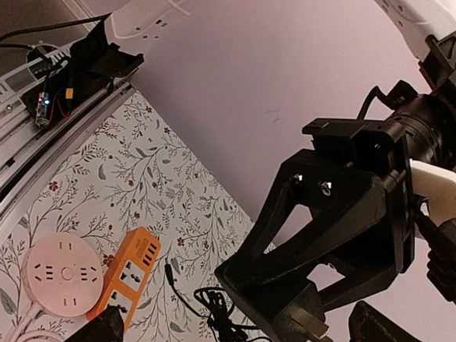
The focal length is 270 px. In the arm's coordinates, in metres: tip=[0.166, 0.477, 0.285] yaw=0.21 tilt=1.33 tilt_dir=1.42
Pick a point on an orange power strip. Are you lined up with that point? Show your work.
Orange power strip: pixel (127, 274)
Where the gripper would land if lowered straight down: (36, 327)
Gap right in the image ~ 0.093 m
Gap up in the image ~ 0.103 m
Image right, in the arm's axes = (cos(yaw), sin(yaw)) = (cos(0.21), sin(0.21)) = (0.978, 0.208)
Image up, in the arm's axes = (-sin(yaw), cos(yaw)) = (-0.208, 0.978)
Move = gap right * image right + gap up * image up = 0.093 * (0.978, 0.208) + 0.103 * (-0.208, 0.978) = (0.070, 0.120) m
New position = tip + move = (0.166, 0.477) + (0.070, 0.120) = (0.236, 0.597) m
Distance to move = sqrt(0.070**2 + 0.120**2) = 0.139 m
Lined up (within 0.02 m)? 0.139 >= 0.02, so no
